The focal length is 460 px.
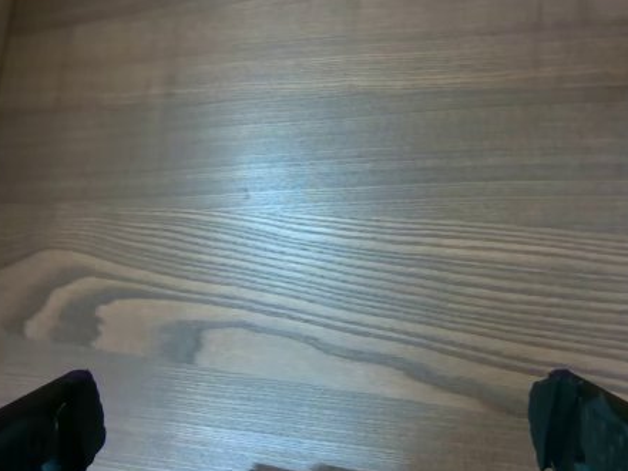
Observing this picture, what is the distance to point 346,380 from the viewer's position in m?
0.40

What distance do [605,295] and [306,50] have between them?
13.56 inches

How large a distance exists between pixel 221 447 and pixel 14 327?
0.29 metres

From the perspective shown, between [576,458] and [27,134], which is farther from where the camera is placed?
[27,134]

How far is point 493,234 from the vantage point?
37.8 centimetres

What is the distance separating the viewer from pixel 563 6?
387mm

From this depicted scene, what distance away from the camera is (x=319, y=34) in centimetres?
45.8

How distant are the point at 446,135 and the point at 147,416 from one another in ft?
1.27

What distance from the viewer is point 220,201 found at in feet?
1.52

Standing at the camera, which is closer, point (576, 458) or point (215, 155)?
point (576, 458)

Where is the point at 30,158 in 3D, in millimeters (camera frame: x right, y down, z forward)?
(-339, -92, 557)

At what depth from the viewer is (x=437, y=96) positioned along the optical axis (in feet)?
1.35

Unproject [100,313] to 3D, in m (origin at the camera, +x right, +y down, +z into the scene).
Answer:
(-0.225, 0.082, 0.491)

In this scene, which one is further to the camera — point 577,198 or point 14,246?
point 14,246

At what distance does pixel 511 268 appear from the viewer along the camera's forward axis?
369mm

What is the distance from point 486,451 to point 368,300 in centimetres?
14.9

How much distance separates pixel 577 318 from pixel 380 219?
17.3cm

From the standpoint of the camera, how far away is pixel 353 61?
1.448 feet

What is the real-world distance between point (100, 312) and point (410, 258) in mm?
329

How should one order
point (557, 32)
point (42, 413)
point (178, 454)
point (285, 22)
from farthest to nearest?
1. point (285, 22)
2. point (178, 454)
3. point (557, 32)
4. point (42, 413)

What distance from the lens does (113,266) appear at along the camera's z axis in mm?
495

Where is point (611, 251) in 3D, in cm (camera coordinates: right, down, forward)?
(22.9, 1.2, 34.8)

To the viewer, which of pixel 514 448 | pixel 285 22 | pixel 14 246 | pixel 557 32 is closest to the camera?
pixel 514 448
